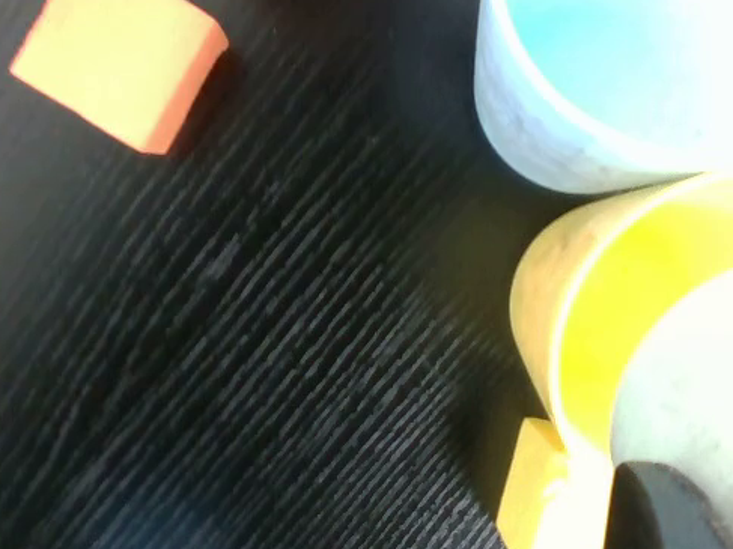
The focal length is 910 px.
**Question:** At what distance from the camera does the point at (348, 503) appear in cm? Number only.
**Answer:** 28.1

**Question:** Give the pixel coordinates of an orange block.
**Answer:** (122, 45)

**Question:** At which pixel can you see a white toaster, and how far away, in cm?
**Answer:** white toaster not found

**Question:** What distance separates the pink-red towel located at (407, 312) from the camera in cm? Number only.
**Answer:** no pink-red towel visible

